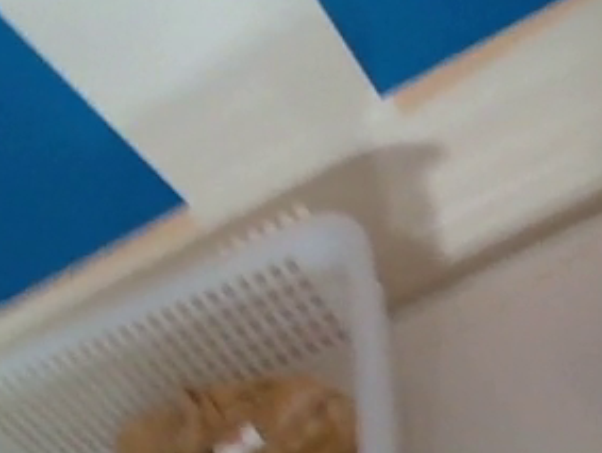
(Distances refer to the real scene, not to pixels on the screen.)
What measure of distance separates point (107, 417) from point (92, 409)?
0.01 m

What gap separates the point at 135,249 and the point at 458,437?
0.21 metres

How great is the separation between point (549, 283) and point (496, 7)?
15.8 centimetres

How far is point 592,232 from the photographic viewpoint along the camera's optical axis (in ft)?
1.57

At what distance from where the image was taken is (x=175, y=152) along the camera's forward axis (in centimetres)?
45.8

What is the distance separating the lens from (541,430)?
0.41 m

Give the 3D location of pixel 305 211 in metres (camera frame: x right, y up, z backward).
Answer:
(0.003, 0.008, -0.490)

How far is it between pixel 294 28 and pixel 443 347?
7.83 inches

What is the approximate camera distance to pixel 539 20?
42.1 centimetres

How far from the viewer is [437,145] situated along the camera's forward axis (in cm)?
46.8

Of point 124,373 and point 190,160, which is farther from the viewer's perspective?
point 124,373

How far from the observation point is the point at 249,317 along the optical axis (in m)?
0.49

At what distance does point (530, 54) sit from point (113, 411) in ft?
1.10

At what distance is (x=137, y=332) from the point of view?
50.4 centimetres

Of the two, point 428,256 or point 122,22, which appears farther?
point 428,256

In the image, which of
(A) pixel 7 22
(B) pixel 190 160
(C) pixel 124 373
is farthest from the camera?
(C) pixel 124 373

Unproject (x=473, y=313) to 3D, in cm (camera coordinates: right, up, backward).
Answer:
(10.3, -5.2, -49.0)

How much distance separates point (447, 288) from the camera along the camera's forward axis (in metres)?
0.52

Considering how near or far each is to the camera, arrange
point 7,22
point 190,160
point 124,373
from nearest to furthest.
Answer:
point 7,22 → point 190,160 → point 124,373

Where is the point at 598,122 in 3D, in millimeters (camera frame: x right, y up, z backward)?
(167, 59, -463)

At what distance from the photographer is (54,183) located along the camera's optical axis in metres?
0.47

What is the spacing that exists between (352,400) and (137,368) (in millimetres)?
145
